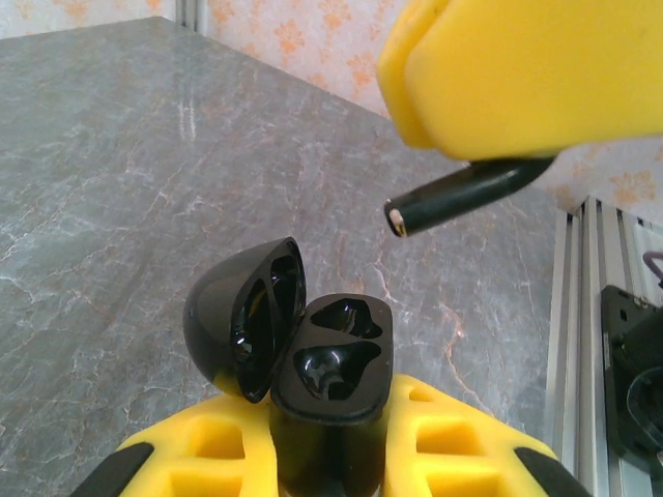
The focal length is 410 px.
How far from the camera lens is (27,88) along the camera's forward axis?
437mm

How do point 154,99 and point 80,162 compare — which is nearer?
point 80,162

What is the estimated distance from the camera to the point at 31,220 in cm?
31.0

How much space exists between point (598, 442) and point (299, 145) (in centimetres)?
40.3

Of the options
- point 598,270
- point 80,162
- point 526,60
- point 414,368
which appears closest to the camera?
point 526,60

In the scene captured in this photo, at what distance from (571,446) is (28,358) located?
36.2 cm

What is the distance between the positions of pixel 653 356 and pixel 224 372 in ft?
1.27

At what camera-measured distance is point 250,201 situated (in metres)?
0.39

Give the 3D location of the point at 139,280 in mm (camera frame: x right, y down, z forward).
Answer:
(-136, 22, 295)

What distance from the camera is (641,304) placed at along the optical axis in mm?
418

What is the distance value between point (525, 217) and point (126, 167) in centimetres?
45.3

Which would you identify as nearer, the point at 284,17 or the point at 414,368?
the point at 414,368

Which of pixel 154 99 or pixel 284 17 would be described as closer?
pixel 154 99

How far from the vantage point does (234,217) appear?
0.37 m

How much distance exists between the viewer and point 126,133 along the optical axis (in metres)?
0.42

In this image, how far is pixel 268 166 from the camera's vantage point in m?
0.44

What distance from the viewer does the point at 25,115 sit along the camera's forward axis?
402mm

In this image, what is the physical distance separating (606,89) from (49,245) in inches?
13.60

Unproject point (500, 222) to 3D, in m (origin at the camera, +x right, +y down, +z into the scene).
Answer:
(0.205, -0.032, 0.479)

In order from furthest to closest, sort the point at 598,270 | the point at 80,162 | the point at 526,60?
the point at 598,270 → the point at 80,162 → the point at 526,60

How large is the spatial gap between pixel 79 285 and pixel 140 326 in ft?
0.18

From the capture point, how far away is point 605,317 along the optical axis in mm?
393

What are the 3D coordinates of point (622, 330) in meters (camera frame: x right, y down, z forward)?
(0.278, 0.077, 0.380)
